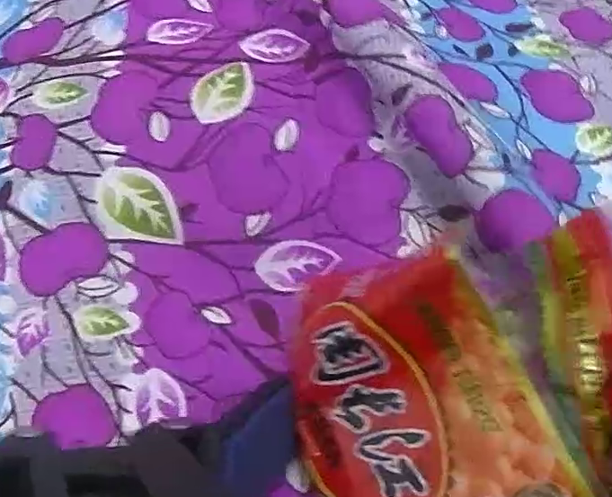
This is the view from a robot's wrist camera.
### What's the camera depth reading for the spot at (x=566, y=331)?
14.2 cm

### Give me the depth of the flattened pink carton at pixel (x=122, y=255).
Not visible

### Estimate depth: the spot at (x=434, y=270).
14.8 cm

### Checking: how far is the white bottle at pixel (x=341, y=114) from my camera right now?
Not in view

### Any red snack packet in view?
Yes

